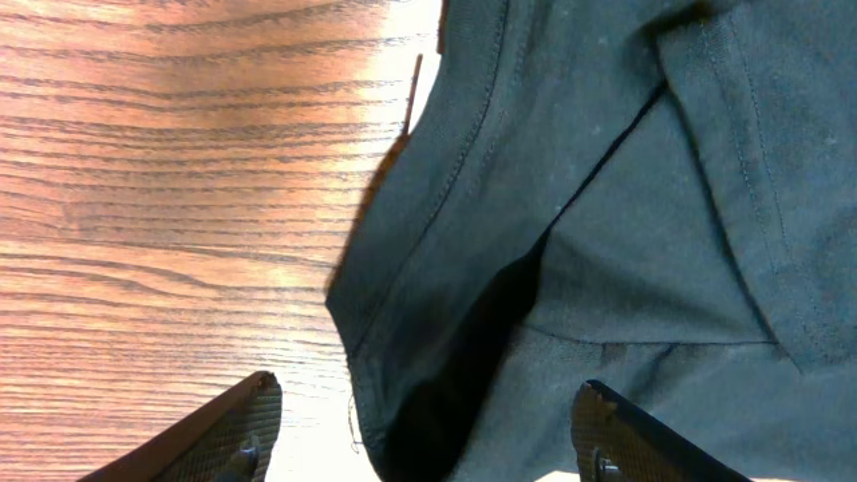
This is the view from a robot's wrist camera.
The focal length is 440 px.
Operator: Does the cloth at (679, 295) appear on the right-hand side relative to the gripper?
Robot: yes
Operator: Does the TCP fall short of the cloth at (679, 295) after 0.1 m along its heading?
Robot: no
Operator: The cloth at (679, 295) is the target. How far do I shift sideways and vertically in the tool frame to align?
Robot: 0.102 m right, 0.024 m down
